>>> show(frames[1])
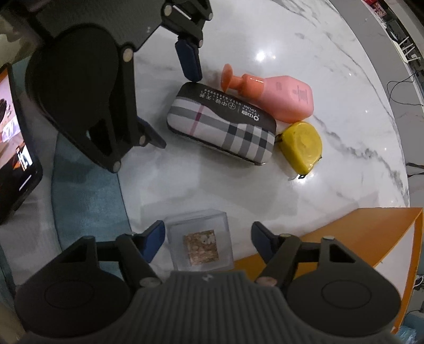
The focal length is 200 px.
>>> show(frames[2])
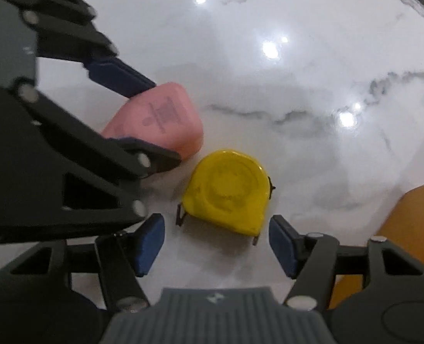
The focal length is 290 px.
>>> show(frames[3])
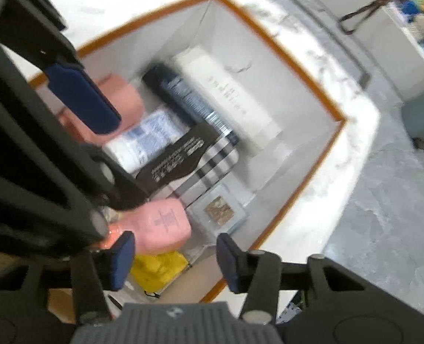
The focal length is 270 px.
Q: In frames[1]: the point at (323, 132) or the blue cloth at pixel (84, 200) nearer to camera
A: The blue cloth at pixel (84, 200).
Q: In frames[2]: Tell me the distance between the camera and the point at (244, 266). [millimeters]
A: 166 millimetres.
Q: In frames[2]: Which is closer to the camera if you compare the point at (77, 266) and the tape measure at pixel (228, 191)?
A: The point at (77, 266).
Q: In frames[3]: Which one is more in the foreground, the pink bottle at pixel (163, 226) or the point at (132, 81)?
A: The pink bottle at pixel (163, 226).
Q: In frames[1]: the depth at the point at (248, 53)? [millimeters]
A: 204 millimetres.
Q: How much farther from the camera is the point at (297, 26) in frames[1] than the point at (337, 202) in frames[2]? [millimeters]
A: 42 millimetres.
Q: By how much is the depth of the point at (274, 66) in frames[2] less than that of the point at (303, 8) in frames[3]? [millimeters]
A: 1025 millimetres.
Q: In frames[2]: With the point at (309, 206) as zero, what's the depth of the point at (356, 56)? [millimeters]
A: 36 millimetres.
